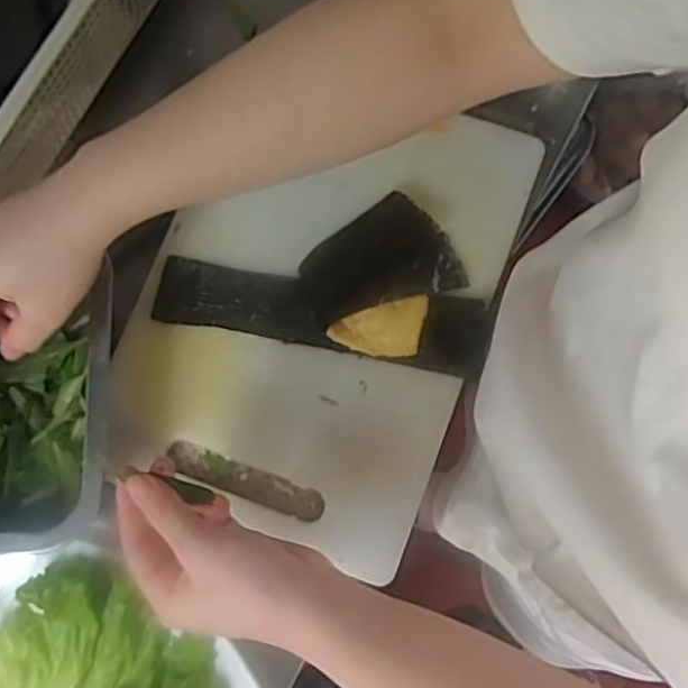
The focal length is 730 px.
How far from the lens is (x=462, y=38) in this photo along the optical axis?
0.323 metres

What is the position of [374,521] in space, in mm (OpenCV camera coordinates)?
(18, 112, 443)

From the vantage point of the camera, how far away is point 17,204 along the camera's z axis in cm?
36.8

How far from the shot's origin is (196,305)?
476 millimetres

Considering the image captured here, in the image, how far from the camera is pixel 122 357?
46.3 centimetres

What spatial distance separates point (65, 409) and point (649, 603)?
13.62 inches

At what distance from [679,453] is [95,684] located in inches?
13.91

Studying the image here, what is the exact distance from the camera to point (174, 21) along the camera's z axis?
0.549 m

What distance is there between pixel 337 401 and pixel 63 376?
0.566 feet

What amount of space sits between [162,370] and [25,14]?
0.884 ft

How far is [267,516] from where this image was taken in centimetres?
45.0

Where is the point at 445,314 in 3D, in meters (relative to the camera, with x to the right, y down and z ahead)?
(0.064, -0.015, 0.465)

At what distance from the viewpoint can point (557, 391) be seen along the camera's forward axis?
0.383m

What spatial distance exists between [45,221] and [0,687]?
27.5cm

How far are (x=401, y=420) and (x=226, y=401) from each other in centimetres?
11.1

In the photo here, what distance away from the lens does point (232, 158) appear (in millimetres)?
361

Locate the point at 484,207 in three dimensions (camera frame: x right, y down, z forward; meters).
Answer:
(0.091, -0.086, 0.484)

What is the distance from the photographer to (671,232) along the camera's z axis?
0.234 metres
